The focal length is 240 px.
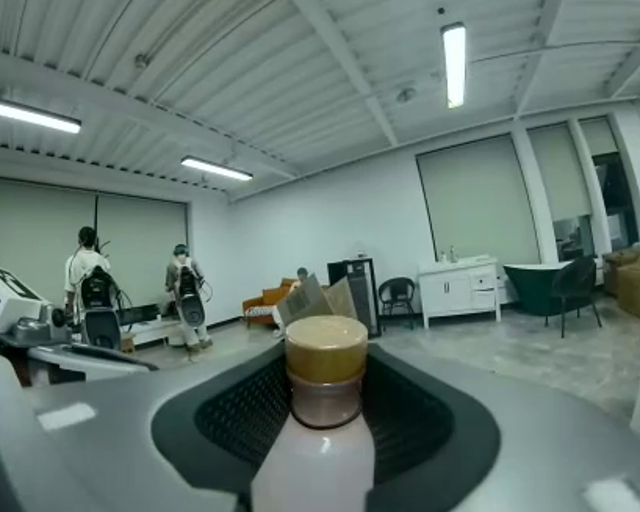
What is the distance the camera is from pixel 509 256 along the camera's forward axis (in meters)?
2.776

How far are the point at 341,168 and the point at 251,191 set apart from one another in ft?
6.447

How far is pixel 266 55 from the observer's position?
1547 millimetres

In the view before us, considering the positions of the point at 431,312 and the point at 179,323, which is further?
the point at 179,323

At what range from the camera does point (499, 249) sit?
283.0 centimetres

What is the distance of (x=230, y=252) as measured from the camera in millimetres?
4975

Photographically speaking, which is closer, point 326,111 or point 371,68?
point 371,68

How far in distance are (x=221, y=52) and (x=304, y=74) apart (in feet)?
2.534

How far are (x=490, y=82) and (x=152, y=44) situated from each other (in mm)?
3383

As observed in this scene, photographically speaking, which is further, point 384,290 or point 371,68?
point 384,290

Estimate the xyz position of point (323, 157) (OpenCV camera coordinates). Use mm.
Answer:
(41, -1665, 3778)

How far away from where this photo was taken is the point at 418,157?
3.275 meters

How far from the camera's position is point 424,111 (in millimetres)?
2598

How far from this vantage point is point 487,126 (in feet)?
8.777

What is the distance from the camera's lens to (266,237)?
463.0cm

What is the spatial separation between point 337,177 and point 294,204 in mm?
946

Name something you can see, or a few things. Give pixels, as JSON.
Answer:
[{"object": "bottle", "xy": [313, 468]}]

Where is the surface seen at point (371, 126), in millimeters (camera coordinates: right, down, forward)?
(696, -1774, 2893)
